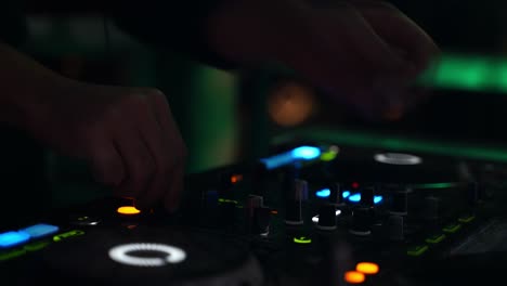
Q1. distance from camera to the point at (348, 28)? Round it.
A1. 73 cm

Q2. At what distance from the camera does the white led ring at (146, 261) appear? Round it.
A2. 68 cm

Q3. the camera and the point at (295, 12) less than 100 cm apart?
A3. yes

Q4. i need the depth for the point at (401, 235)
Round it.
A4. 79 cm

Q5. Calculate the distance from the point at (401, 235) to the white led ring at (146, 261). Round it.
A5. 19 cm

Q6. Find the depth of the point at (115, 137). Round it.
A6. 80 cm

